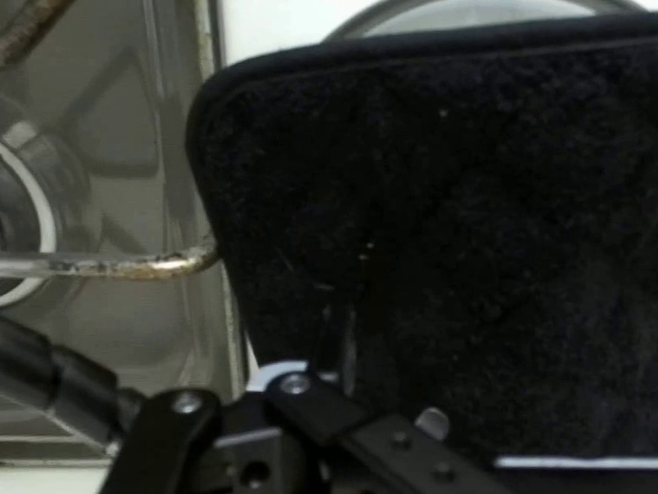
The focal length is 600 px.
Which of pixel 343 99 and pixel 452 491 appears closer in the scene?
pixel 452 491

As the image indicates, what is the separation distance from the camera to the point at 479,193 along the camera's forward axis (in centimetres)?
15.4

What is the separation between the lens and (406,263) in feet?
0.55

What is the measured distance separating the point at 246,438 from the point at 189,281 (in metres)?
0.14

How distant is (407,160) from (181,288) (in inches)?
4.92

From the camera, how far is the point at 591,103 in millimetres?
139

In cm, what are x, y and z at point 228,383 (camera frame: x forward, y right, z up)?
(25.5, -4.1, -5.7)

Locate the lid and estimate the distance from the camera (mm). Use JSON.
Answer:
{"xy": [478, 9], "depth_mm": 175}

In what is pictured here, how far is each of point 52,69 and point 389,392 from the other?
0.16 metres

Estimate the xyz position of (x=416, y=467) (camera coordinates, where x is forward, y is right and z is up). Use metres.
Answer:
(0.084, 0.012, -0.031)

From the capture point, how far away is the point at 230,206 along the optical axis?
0.553 ft

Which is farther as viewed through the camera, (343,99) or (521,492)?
(343,99)

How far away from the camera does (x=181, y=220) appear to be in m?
0.23

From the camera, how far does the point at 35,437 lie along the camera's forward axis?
0.27 m

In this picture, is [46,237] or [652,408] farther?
[46,237]

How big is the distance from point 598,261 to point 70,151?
18.3 centimetres

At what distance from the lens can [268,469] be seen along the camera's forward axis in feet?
0.38

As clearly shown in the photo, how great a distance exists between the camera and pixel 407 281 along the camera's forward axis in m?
0.17
